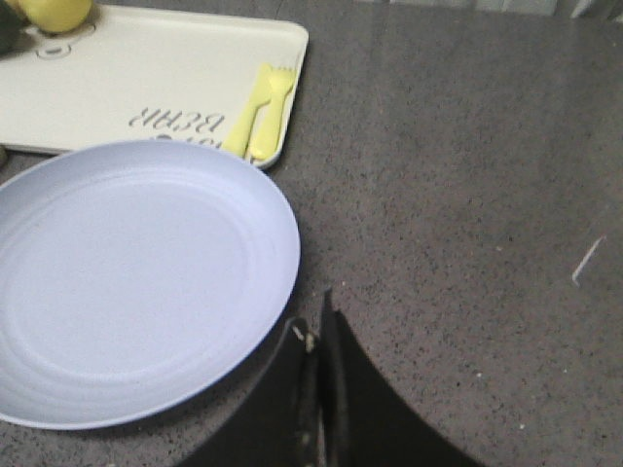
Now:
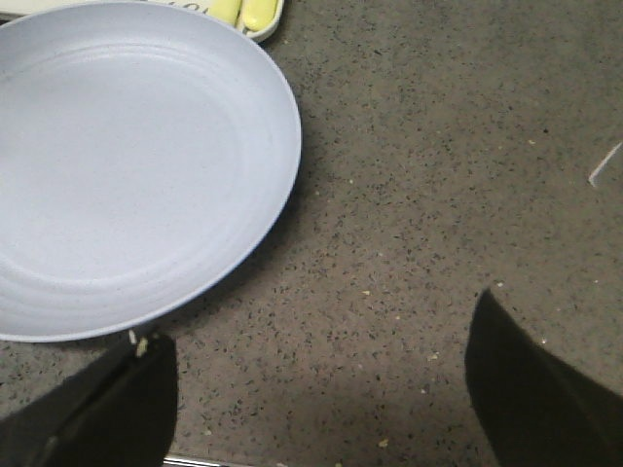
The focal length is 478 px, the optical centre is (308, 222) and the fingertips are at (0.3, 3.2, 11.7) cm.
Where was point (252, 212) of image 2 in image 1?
[257, 312]
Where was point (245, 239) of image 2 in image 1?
[251, 336]
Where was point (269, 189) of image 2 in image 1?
[272, 291]
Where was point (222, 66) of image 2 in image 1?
[231, 189]
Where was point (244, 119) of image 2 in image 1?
[251, 231]
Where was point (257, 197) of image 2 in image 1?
[261, 299]
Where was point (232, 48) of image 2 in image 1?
[239, 174]
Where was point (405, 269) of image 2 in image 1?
[394, 361]
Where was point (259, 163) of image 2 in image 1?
[263, 269]
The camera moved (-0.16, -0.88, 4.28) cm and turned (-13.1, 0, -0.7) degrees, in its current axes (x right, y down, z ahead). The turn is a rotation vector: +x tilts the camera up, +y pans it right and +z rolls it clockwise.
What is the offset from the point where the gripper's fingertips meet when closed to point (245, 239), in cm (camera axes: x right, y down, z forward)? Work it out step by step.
Same point in image 1: (251, 336)
Lens distortion: small, but the shift is too small to rely on once the turn is undone
Estimated depth ≈ 24.5 cm
Right of the camera = (x - centre x) × depth / focal length = (245 - 308) × 24.5 / 478 = -3.2 cm
Down from the camera = (y - centre y) × depth / focal length = (239 - 222) × 24.5 / 478 = 0.9 cm
From the fingertips = (right, down, depth) - fingertips = (-3.2, 0.9, 24.5) - (0.3, 3.2, 11.7) = (-3.5, -2.3, 12.8) cm
Between the fingers? no
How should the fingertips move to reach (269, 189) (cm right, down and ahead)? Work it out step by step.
Same point in image 1: (272, 291)
Lens distortion: small
Without the rotation = (272, 291) rotated by (13.1, 0, 0.7) degrees = (272, 181)
Shift in y = 181 - 189 = -8 px, too small to triangulate
Estimated depth ≈ 26.2 cm
Right of the camera = (x - centre x) × depth / focal length = (269 - 308) × 26.2 / 478 = -2.1 cm
Down from the camera = (y - centre y) × depth / focal length = (189 - 222) × 26.2 / 478 = -1.8 cm
From the fingertips = (right, down, depth) - fingertips = (-2.1, -1.8, 26.2) - (0.3, 3.2, 11.7) = (-2.4, -5.0, 14.5) cm
Between the fingers? no
